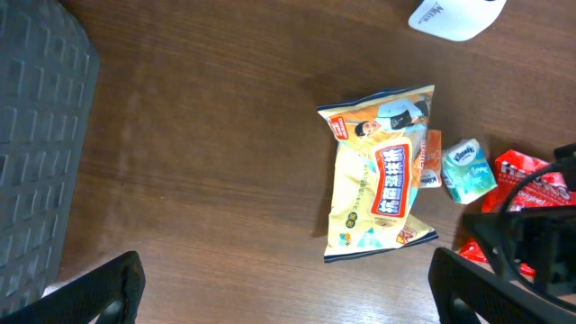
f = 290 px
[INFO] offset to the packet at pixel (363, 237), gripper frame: 8.6 cm to the right, then 15.6 cm down, then 19.8 cm forward
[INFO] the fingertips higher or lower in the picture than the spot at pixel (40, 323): higher
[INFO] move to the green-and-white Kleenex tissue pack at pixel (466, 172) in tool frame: 23.2 cm to the right, then 10.6 cm down, then 26.6 cm forward
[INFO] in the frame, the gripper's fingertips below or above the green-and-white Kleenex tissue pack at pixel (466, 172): below
